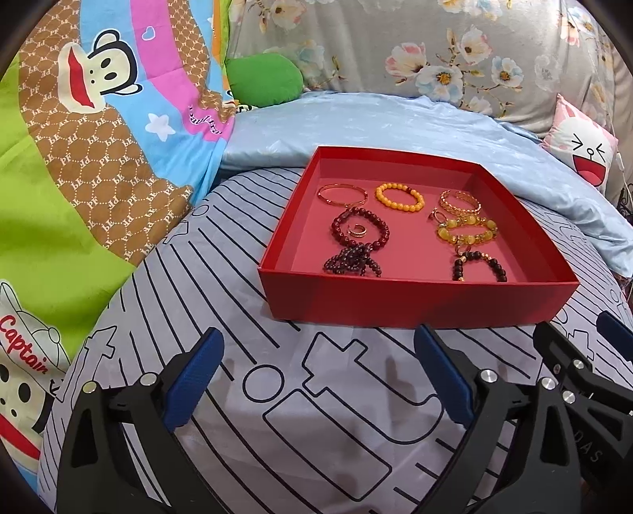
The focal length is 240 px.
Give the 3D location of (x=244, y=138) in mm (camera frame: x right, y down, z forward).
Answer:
(-133, -219, 398)

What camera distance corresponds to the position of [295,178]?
336mm

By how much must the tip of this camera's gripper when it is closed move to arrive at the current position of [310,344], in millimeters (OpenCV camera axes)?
(-4, 22, 20)

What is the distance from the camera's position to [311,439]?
4.12 inches

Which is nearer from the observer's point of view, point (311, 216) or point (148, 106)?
point (311, 216)

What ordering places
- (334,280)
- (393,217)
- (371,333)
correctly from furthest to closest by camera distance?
(393,217) → (371,333) → (334,280)

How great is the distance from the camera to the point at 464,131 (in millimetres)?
529

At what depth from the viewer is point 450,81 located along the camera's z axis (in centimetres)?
72.8

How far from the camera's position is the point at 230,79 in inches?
26.61

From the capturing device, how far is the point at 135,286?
0.188m

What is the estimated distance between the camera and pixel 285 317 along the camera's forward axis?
0.531 ft

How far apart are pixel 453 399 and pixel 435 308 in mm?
76

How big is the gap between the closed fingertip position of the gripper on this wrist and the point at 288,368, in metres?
0.039

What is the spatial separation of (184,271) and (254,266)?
0.226 feet

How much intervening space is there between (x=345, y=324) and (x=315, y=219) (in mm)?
130

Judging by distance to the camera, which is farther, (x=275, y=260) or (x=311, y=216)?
(x=311, y=216)

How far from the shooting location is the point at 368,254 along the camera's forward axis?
7.00 inches

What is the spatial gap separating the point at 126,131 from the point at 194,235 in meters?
0.216

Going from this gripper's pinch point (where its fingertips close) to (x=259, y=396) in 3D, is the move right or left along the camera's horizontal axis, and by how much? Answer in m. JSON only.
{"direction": "left", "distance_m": 0.033}

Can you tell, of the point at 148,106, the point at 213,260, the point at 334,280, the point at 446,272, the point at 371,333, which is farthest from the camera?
the point at 148,106

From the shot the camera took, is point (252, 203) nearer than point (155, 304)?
No

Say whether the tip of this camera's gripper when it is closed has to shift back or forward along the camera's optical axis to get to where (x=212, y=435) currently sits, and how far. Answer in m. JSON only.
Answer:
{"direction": "back", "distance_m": 0.028}

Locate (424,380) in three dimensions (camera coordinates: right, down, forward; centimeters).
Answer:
(6.6, 7.6, 12.4)

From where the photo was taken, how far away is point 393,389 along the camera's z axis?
12.4 centimetres

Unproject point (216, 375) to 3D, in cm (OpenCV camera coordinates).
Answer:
(-6.4, 7.6, 13.2)

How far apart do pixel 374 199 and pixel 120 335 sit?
303mm

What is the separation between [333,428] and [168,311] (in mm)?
151
